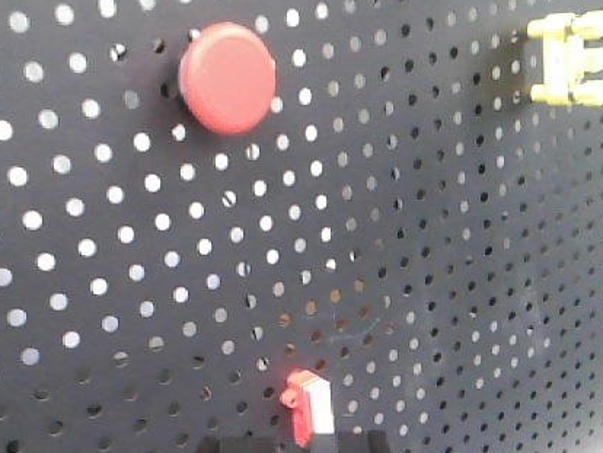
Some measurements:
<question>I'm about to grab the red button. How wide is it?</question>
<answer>37 millimetres</answer>
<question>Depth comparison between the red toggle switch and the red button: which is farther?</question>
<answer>the red toggle switch</answer>
